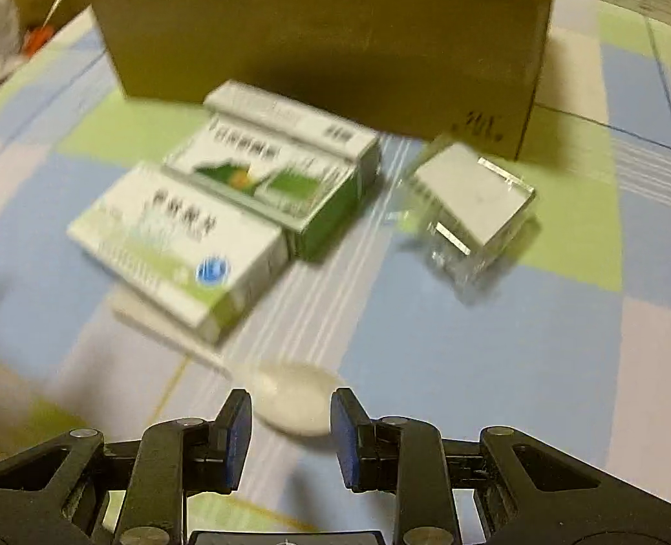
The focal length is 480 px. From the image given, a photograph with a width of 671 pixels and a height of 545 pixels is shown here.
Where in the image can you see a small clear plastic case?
[475,212]

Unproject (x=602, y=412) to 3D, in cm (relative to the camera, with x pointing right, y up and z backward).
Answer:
(15.8, -8.0, -24.1)

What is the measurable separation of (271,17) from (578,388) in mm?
308

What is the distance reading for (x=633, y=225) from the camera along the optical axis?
0.31 m

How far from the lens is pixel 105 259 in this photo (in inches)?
10.67

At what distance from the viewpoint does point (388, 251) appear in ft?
1.00

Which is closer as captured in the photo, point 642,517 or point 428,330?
point 642,517

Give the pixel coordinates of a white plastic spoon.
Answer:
(294, 399)

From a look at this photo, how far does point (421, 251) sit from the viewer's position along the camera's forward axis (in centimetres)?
30.3

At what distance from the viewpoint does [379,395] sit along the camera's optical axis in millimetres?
251

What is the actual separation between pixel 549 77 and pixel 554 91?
0.02 meters

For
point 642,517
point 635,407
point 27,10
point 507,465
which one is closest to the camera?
point 642,517

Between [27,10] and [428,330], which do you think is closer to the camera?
[428,330]

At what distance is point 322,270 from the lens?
0.974ft

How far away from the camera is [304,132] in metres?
0.31

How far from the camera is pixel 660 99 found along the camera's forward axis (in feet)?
1.31

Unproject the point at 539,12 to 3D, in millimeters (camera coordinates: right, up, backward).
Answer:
(125, 152, -236)

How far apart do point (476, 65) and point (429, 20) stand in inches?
1.67

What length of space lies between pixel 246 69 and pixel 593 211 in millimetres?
283
